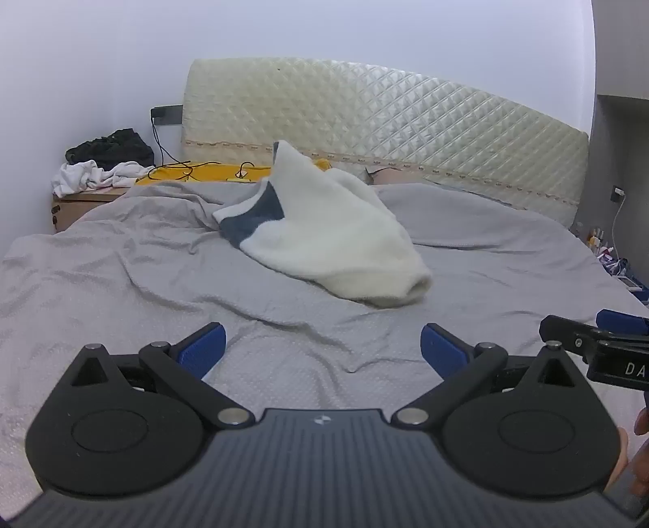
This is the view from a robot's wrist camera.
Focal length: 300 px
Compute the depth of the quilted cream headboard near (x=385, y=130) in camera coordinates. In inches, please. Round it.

45 in.

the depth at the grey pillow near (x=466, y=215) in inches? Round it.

36 in.

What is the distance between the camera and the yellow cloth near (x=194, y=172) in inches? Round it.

41 in.

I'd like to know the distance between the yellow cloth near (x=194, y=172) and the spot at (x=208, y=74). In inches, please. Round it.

18 in.

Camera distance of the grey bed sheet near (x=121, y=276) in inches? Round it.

20 in.

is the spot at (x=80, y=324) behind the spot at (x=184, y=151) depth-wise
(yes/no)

No.

